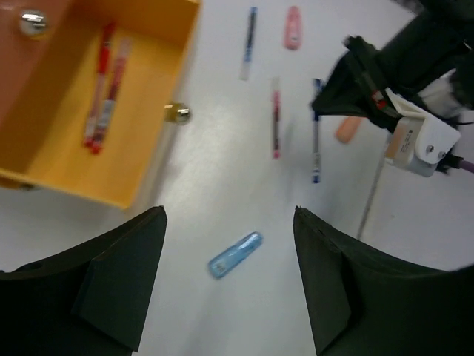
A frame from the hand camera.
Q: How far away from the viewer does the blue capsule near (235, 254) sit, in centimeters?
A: 39.8 centimeters
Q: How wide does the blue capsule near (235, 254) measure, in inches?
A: 1.0 inches
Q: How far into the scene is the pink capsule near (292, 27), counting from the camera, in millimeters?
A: 511 millimeters
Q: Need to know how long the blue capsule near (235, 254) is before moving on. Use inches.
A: 3.5 inches
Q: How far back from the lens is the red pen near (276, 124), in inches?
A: 18.5 inches
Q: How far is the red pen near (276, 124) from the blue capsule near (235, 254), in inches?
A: 8.4 inches
